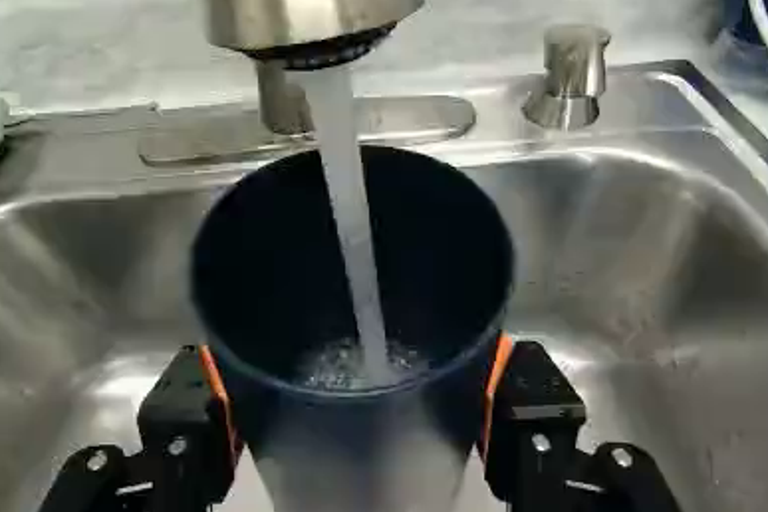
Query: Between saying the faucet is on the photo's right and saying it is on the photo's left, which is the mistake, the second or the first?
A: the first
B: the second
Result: B: the second
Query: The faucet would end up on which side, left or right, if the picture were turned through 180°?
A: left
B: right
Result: A: left
